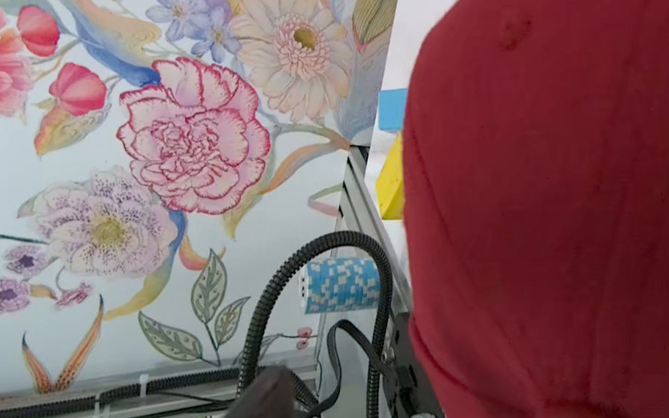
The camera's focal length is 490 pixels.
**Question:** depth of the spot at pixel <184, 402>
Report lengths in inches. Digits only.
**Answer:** 25.8

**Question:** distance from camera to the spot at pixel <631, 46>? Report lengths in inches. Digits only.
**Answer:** 2.5

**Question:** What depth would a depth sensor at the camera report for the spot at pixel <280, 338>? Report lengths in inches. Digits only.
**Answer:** 26.8

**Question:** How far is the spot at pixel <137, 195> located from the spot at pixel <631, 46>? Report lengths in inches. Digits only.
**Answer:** 21.1

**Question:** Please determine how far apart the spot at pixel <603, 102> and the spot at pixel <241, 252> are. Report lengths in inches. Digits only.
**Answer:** 22.1

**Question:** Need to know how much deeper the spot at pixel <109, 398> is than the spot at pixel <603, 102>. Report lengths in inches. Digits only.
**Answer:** 22.7

